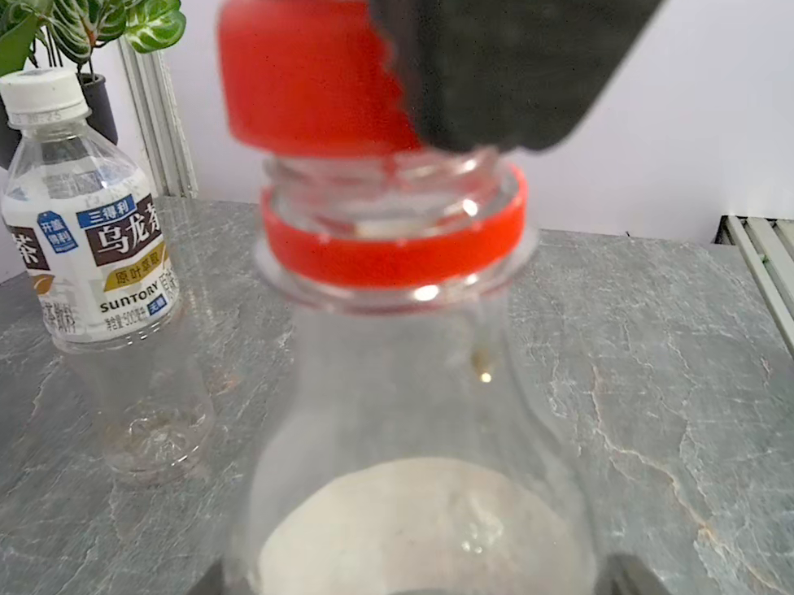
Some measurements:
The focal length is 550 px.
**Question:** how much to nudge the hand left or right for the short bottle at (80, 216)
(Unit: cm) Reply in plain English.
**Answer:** About 15.2 centimeters to the left.

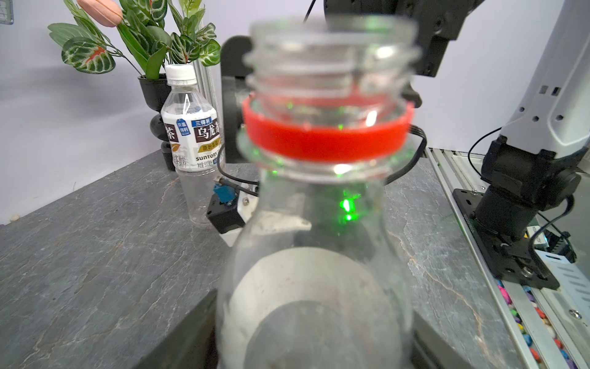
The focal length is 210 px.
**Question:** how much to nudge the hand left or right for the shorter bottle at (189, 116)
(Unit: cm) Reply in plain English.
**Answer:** About 13.1 centimeters to the left.

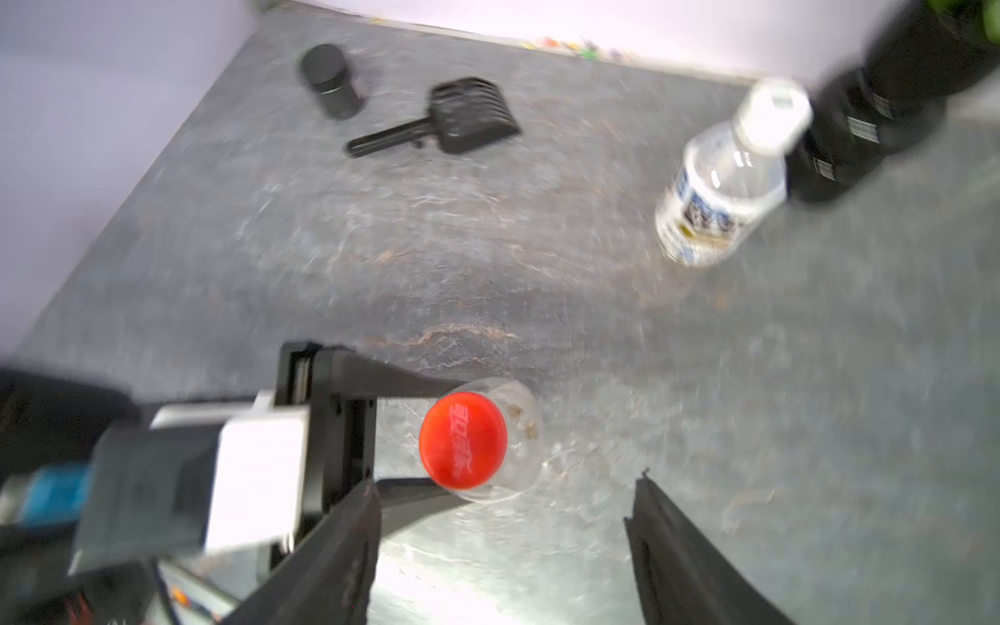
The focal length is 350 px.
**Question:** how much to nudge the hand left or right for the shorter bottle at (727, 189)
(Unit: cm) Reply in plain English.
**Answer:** About 13.9 centimeters to the right.

